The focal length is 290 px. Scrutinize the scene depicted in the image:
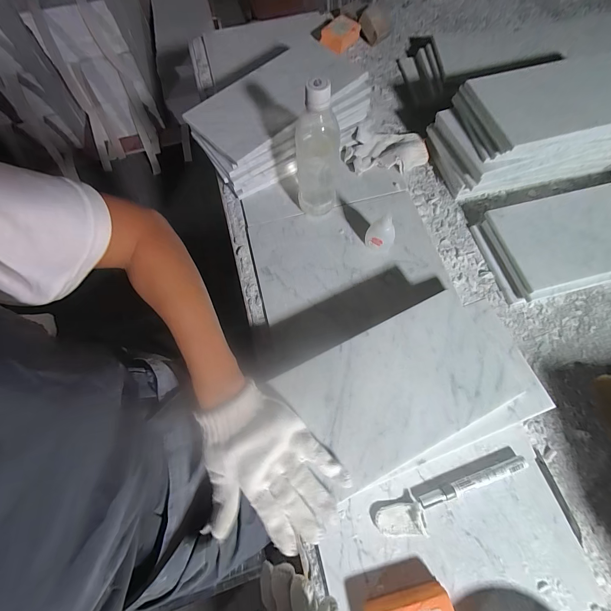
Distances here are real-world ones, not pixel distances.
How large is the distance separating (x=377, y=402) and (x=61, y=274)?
0.339 meters

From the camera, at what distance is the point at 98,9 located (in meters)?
1.150

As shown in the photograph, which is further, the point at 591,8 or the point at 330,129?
the point at 591,8

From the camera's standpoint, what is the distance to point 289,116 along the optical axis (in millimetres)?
489

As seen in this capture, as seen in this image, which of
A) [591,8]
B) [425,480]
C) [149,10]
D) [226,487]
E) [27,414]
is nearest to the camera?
[27,414]

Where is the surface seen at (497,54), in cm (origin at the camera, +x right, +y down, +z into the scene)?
(41.3, -54.0, 62.6)

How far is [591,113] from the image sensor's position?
1.470ft

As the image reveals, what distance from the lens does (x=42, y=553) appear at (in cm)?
15.7

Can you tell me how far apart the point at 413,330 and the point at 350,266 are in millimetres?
161

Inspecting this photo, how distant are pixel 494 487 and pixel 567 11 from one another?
3.908 ft

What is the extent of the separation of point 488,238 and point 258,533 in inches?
23.42

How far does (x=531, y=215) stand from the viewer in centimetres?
49.0

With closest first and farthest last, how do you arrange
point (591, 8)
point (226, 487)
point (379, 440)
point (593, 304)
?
point (226, 487) < point (379, 440) < point (593, 304) < point (591, 8)

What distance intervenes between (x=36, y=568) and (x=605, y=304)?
71.8 centimetres

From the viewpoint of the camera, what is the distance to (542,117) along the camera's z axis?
451 mm

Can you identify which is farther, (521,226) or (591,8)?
(591,8)

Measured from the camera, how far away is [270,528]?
28.7 centimetres

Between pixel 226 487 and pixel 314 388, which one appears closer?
pixel 226 487

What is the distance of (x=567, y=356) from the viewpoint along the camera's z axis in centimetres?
44.1

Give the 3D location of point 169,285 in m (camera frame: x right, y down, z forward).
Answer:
(-0.148, -0.022, 0.317)

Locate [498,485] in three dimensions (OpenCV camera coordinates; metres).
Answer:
(0.248, 0.230, 0.373)

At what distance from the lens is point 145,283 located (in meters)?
0.318

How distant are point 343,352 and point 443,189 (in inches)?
15.87
